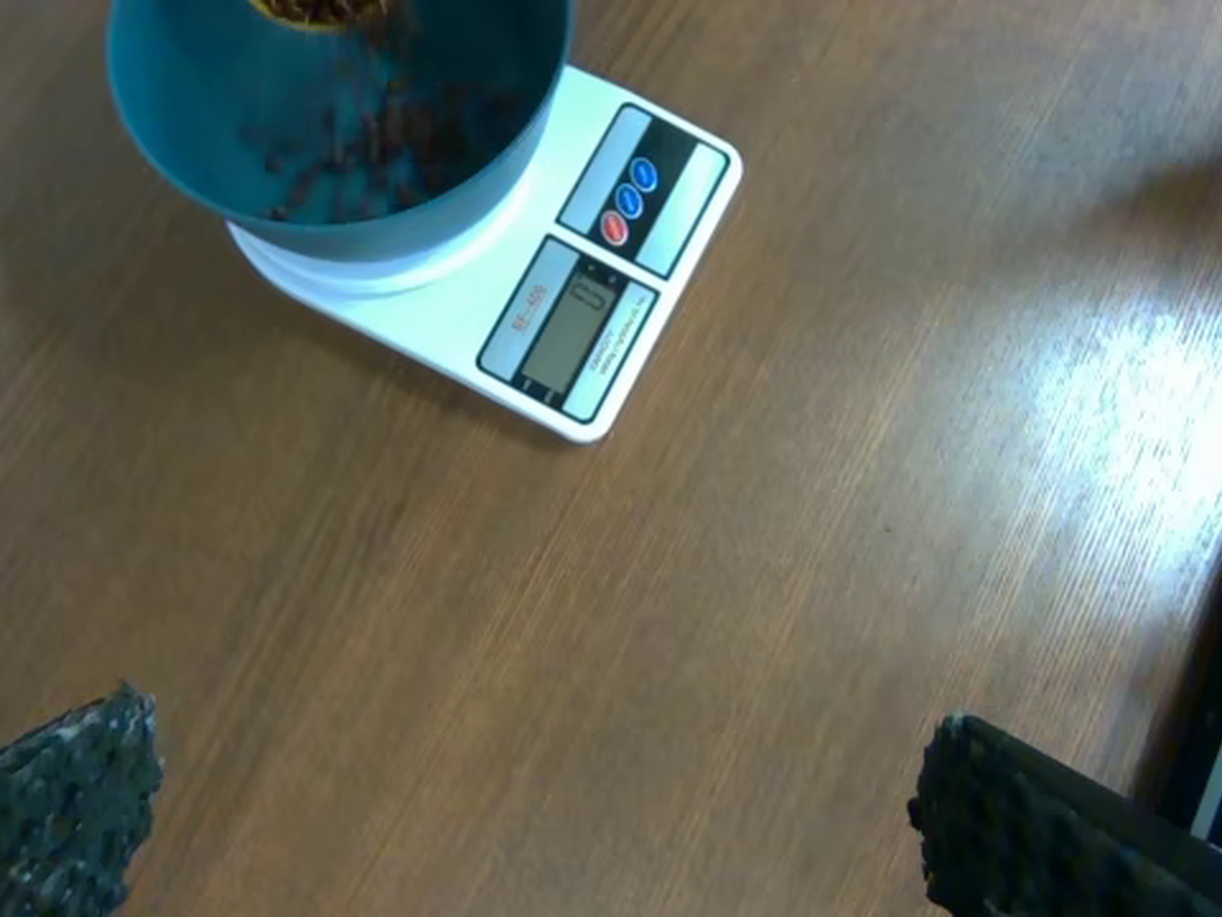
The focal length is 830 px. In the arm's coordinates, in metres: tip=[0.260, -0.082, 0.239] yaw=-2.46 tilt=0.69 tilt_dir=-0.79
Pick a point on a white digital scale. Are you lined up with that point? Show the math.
White digital scale: at (530, 306)
Going straight down, the gripper lands at: (597, 682)
Error right in the picture ~ -0.028 m
Error up in the picture ~ 0.155 m
Picture right, in the arm's axes = (cos(yaw), sin(yaw)) = (cos(-2.46), sin(-2.46)) = (-0.777, -0.630)
Picture up, in the arm's axes = (-sin(yaw), cos(yaw)) = (0.630, -0.777)
Move = error right * picture right + error up * picture up = -0.028 * (-0.777, -0.630) + 0.155 * (0.630, -0.777) = (0.119, -0.103) m
Goal = tip + move = (0.260, -0.082) + (0.119, -0.103) = (0.379, -0.185) m
Length of the move = sqrt(0.119**2 + (-0.103)**2) = 0.157 m
Lined up (within 0.02 m)? 0.157 >= 0.02, so no
